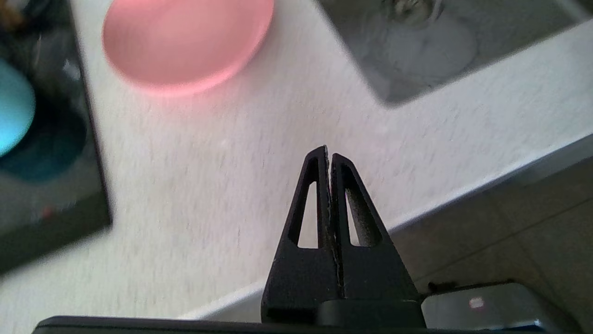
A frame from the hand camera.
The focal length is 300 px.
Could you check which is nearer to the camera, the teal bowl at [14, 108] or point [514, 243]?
the teal bowl at [14, 108]
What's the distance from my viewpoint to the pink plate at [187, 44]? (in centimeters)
approximately 35.0 cm
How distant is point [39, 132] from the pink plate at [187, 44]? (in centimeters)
approximately 19.0 cm
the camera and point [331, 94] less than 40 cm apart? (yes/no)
yes
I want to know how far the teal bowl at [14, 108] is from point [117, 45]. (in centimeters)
approximately 12.0 cm
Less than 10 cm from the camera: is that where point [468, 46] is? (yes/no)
no
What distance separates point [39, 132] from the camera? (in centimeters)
approximately 32.8 cm
